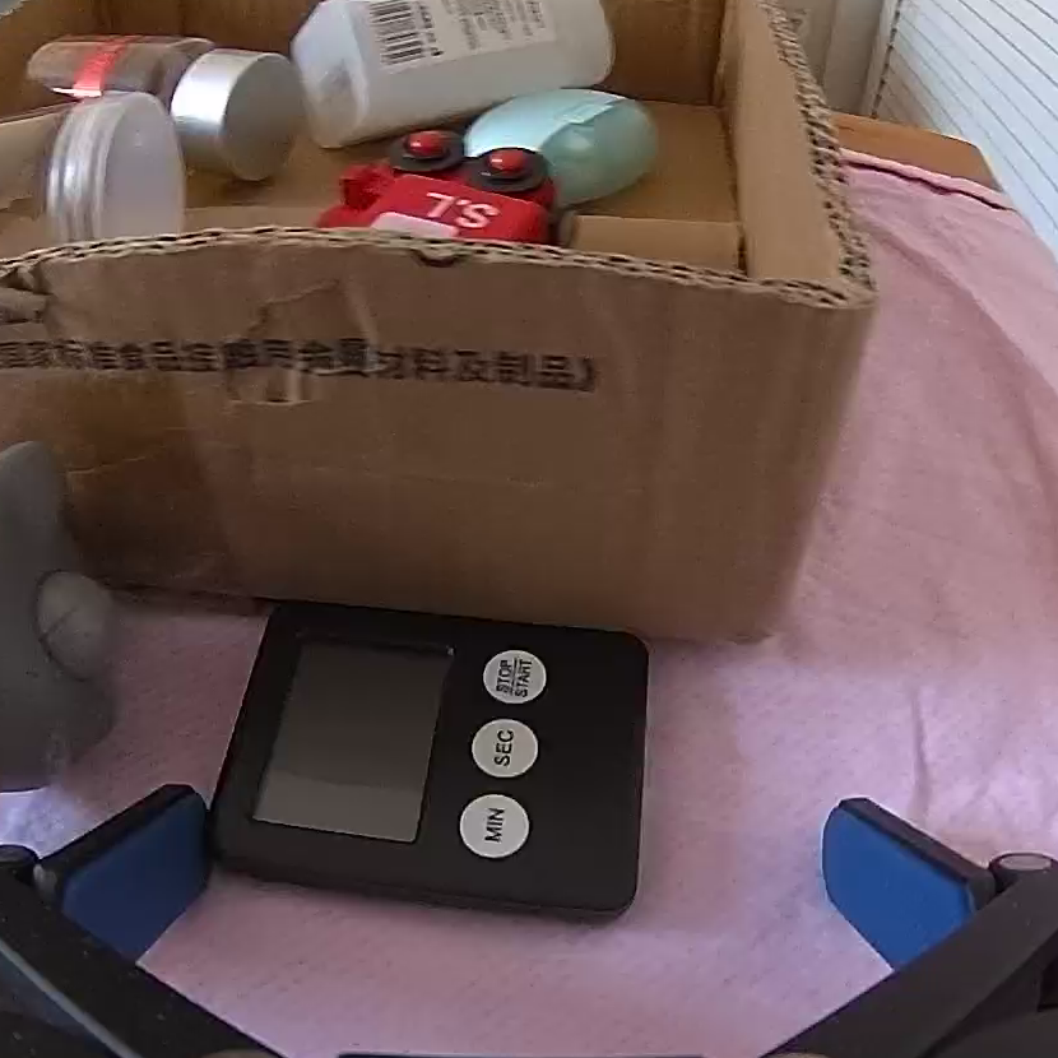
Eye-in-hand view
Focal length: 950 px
- A laser rangefinder at the camera fires one pulse that strikes both the white bottle at pixel 386,60 and the black timer at pixel 408,756. Does the reflection off the white bottle at pixel 386,60 come back later?
- yes
- With scissors working down from the picture's top, which of the black timer at pixel 408,756 or the white bottle at pixel 386,60 do they reach first?
- the white bottle
